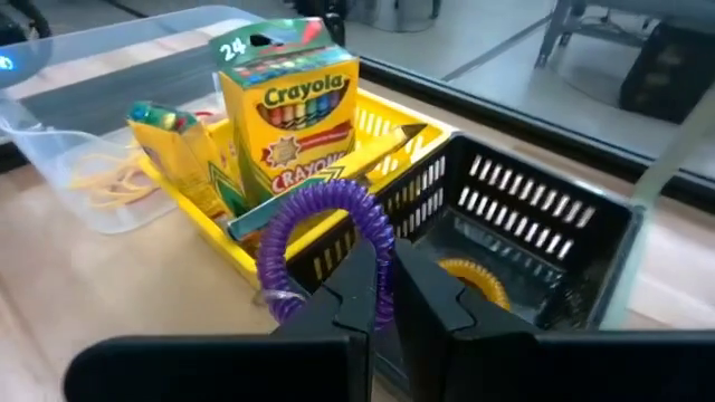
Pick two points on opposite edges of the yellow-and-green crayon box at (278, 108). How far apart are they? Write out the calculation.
Real size: about 7.3 cm
Endpoints: (230, 120), (355, 91)
Size in the image = sqrt((355 - 230)^2 + (120 - 91)^2) = 128 px
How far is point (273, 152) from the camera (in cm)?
19.9
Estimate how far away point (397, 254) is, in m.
0.095
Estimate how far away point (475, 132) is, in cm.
33.5
